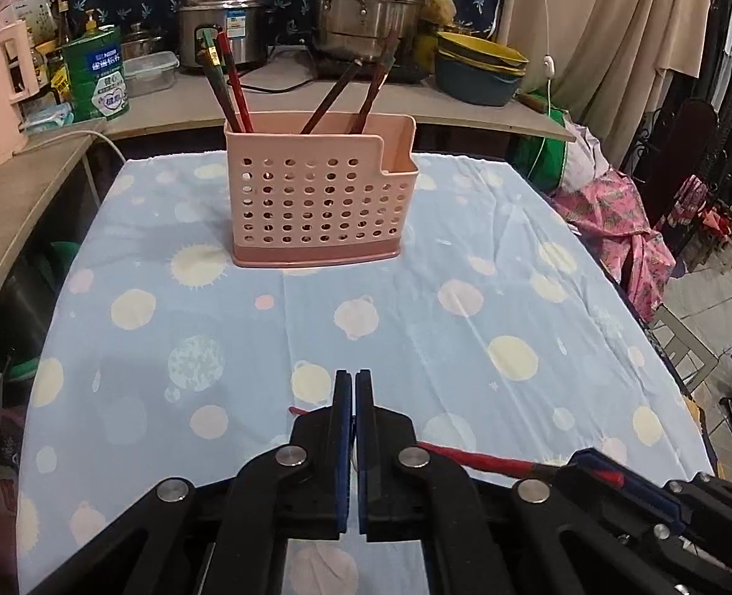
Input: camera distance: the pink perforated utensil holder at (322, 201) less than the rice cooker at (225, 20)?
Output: yes
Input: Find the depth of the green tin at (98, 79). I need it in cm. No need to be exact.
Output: 50 cm
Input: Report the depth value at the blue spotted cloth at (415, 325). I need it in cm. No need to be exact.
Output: 36 cm
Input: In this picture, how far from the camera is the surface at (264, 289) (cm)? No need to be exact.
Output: 36 cm
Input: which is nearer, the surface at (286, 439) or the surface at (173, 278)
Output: the surface at (286, 439)
